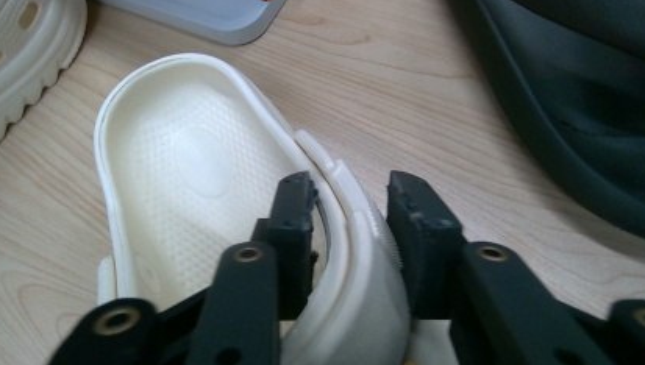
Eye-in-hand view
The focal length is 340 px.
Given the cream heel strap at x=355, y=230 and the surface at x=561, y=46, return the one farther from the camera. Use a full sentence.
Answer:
Of the two, the cream heel strap at x=355, y=230 and the surface at x=561, y=46, the farther is the surface at x=561, y=46.
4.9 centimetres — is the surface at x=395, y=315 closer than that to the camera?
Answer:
Nope
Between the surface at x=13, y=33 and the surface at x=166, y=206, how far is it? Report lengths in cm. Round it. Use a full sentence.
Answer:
The 3D distance between the surface at x=166, y=206 and the surface at x=13, y=33 comes to 15 centimetres.
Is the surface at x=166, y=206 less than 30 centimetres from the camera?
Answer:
Yep
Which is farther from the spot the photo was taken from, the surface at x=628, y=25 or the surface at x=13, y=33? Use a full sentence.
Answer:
Measured from the camera, the farther of the surface at x=628, y=25 and the surface at x=13, y=33 is the surface at x=13, y=33.
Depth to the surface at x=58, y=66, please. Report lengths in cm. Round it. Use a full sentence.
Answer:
Measured from the camera, the surface at x=58, y=66 is 22 centimetres away.
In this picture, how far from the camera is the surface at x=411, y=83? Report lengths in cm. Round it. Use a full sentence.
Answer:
The surface at x=411, y=83 sits 20 centimetres from the camera.
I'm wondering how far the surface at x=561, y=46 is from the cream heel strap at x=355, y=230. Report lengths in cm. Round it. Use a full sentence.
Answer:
The real-world distance between the cream heel strap at x=355, y=230 and the surface at x=561, y=46 is approximately 16 centimetres.
